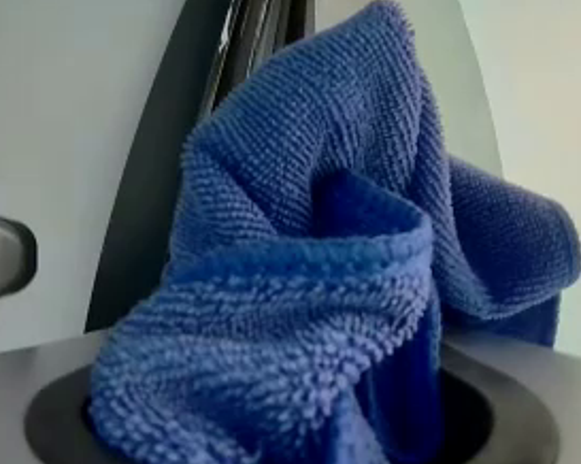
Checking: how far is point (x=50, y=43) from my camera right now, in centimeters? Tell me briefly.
From the viewpoint of this photo, point (x=50, y=43) is 16.9 centimeters away.
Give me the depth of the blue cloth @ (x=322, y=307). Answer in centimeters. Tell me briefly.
From where the picture was taken, the blue cloth @ (x=322, y=307) is about 6.3 centimeters away.
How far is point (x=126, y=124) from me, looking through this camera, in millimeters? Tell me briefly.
Relative to the camera, point (x=126, y=124) sits at a depth of 189 millimeters.
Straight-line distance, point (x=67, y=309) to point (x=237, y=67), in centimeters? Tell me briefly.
The Euclidean distance from point (x=67, y=309) to point (x=237, y=67) measures 16.7 centimeters.
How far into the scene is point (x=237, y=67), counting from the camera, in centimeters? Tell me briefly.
The distance from the camera to point (x=237, y=67) is 14.5 centimeters.
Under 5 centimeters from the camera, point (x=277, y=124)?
no
